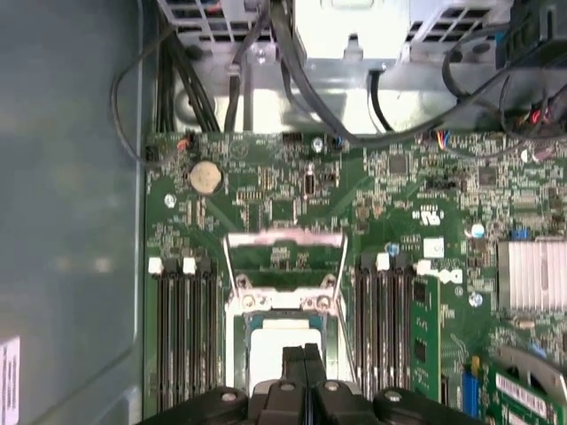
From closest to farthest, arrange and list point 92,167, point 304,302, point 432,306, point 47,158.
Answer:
1. point 47,158
2. point 92,167
3. point 432,306
4. point 304,302

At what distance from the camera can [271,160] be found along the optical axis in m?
0.227

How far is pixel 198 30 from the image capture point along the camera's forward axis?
0.724 feet

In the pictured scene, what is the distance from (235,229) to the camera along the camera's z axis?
8.77 inches

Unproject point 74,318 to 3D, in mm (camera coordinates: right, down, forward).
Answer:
(-92, 45, 154)

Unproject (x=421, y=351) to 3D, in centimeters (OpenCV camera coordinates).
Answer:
(8.1, 7.9, 20.3)

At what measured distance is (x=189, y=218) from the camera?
0.739ft

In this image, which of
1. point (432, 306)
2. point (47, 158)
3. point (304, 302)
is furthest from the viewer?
point (304, 302)

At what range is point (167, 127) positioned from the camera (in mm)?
239

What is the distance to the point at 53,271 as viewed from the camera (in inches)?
5.54

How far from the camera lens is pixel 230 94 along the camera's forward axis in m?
0.243

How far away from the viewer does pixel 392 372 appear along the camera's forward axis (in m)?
0.217

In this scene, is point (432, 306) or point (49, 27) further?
point (432, 306)

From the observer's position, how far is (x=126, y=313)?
204mm

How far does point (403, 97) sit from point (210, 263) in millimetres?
170

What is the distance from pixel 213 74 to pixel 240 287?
14.9 cm

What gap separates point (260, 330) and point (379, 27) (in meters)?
0.172

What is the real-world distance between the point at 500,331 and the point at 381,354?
0.256 ft

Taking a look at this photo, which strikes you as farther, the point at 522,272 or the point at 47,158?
the point at 522,272

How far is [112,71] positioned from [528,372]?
0.872ft

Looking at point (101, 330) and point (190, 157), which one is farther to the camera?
point (190, 157)

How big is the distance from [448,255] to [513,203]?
54 mm

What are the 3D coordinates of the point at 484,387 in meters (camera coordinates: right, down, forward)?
(0.118, 0.100, 0.203)
